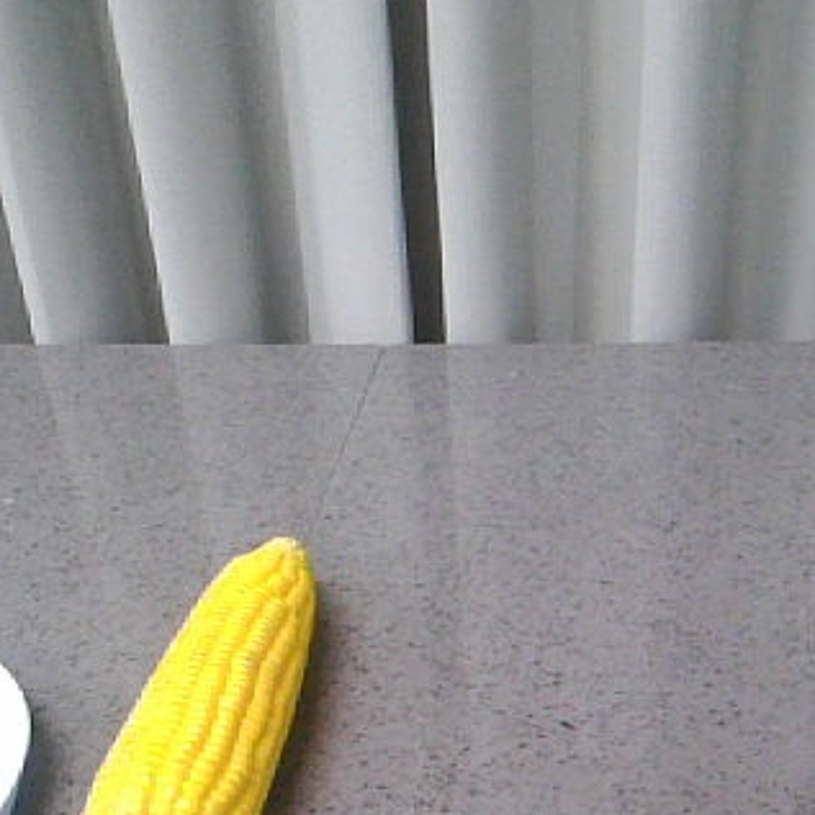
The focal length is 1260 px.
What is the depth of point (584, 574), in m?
0.543
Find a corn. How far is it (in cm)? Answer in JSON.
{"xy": [176, 800], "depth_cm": 37.3}
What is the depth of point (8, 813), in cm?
41.7
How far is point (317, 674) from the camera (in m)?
0.490
